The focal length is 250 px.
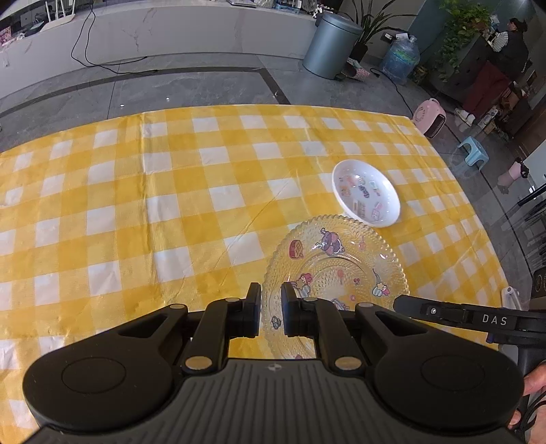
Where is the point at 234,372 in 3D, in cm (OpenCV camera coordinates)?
(-1.0, 3.6, 5.7)

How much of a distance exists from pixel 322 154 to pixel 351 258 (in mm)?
168

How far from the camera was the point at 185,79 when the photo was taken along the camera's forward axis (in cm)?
98.5

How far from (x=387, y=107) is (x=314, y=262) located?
1.647 metres

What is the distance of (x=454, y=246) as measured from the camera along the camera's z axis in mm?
318

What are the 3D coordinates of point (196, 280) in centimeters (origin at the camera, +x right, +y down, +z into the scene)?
(-6.3, 4.3, 19.9)

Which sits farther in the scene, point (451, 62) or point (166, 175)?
point (451, 62)

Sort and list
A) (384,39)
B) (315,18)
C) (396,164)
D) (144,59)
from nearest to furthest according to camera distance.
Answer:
1. (396,164)
2. (144,59)
3. (315,18)
4. (384,39)

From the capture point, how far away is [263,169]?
0.276 metres

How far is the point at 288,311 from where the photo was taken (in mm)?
108

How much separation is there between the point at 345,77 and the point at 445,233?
1.525 m

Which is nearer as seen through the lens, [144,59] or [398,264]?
[398,264]

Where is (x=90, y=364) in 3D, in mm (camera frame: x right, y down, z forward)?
(-50, 37, 48)

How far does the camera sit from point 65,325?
5.67 inches

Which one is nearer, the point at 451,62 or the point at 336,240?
the point at 336,240

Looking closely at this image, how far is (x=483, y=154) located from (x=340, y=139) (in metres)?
1.845

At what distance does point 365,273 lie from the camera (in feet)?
0.651

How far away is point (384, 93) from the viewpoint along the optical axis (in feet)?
5.070

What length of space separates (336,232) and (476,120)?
356.9 centimetres

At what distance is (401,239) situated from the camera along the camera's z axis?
0.286 meters

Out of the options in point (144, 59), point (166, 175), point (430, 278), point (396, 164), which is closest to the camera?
point (166, 175)

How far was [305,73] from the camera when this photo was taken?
1313mm

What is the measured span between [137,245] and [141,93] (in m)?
0.998
